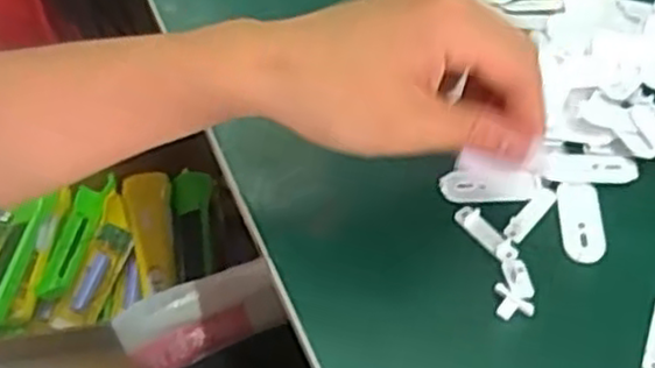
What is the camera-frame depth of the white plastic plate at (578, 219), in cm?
39.6
